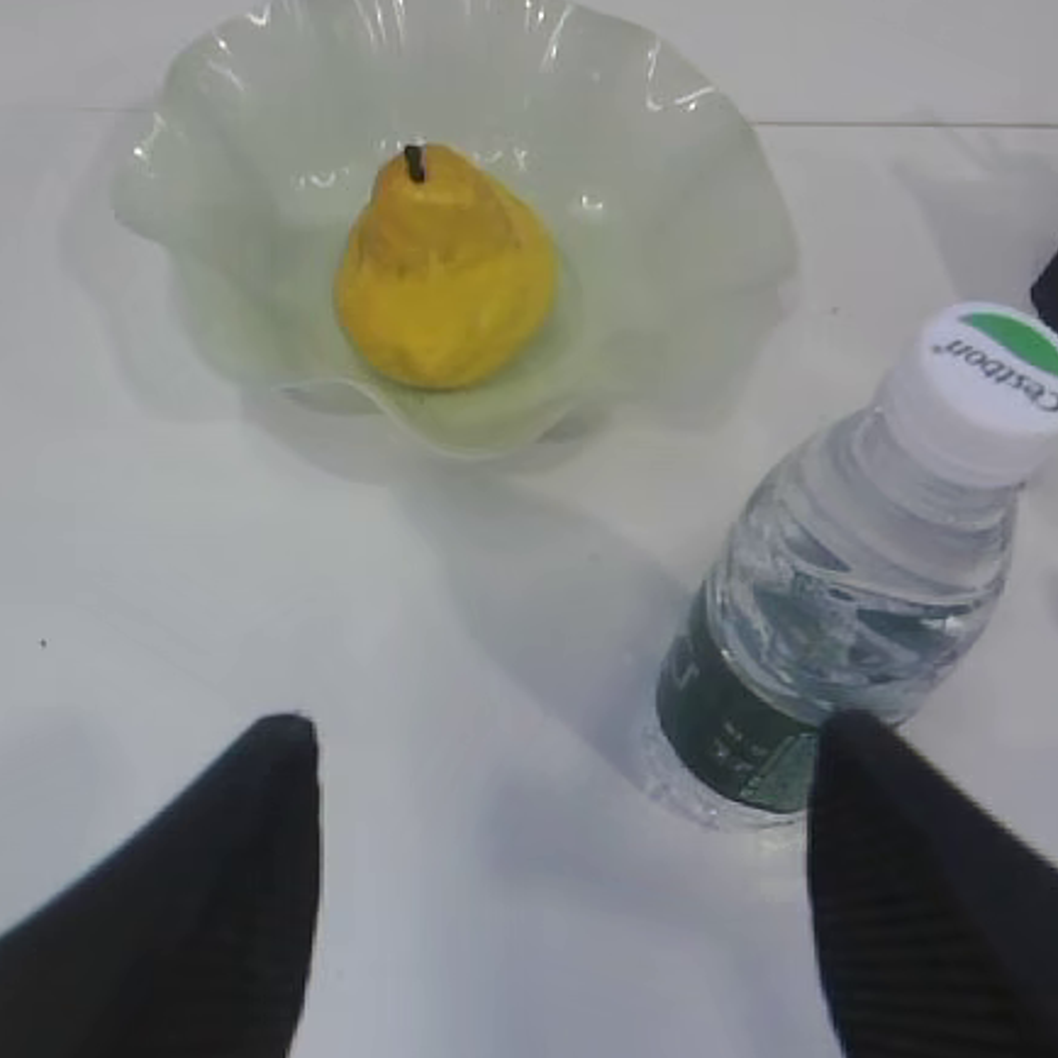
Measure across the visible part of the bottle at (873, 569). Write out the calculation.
Real span: about 5.6 cm
Endpoints: (768, 476), (966, 650)
Apparent span = sqrt((966 - 768)^2 + (650 - 476)^2) = 264 px
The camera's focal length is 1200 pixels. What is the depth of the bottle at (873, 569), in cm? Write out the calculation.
Depth = focal length * real span / apparent span = 1200 * 5.6 / 264 = 25.5 cm
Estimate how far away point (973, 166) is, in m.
0.524
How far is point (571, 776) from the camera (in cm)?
34.3
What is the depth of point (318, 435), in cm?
39.6
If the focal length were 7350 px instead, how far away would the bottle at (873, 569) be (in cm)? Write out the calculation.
Depth = focal length * real span / apparent span = 7350 * 5.6 / 264 = 155.9 cm
